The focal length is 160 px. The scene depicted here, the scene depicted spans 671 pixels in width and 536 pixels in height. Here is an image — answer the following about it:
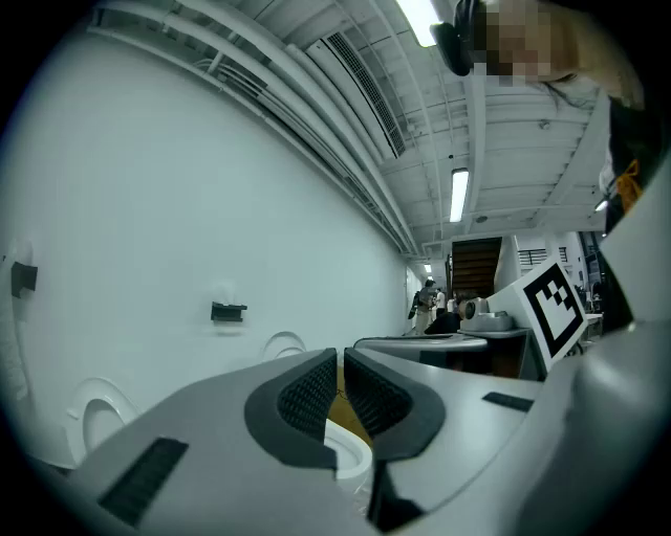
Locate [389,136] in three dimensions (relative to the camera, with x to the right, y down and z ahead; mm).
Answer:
(510, -1302, 1241)

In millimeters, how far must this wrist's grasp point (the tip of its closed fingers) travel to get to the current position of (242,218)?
1087

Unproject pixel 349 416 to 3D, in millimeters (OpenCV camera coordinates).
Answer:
(34, 405, 341)

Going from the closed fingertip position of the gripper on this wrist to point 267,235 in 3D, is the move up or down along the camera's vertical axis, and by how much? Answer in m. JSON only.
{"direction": "up", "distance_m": 0.298}

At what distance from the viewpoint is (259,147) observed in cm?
99.8

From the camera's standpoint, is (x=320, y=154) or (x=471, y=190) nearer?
(x=320, y=154)

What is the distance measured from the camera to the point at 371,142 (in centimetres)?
134.1

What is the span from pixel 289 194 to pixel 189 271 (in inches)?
38.10

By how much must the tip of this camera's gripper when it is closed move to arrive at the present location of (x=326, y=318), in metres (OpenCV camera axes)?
(-0.114, 0.441, 1.413)

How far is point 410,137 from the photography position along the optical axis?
143.8 cm

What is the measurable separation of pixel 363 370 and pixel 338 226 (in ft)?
6.04

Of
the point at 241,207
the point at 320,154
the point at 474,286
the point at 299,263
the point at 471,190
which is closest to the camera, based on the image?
the point at 241,207

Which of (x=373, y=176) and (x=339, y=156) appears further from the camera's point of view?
(x=373, y=176)

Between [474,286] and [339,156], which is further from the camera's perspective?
[474,286]

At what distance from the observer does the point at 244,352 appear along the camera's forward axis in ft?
2.77

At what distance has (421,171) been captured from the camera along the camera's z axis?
6.223ft

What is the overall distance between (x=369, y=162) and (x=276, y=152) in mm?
952

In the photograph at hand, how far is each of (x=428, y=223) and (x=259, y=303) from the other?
142.11 inches

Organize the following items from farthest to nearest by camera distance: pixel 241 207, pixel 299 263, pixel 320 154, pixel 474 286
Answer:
pixel 474 286 → pixel 320 154 → pixel 299 263 → pixel 241 207

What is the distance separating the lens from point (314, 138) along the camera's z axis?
1299 millimetres

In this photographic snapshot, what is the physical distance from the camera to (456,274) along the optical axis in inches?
158.07

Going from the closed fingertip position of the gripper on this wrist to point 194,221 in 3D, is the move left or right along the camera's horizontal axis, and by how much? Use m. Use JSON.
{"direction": "left", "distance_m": 0.783}

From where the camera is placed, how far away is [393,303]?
11.150 feet

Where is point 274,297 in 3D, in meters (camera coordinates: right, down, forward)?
(-0.450, 0.206, 1.074)

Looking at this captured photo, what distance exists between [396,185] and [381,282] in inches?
66.27

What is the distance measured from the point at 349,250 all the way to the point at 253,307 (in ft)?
4.46

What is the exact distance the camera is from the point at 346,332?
5.889 ft
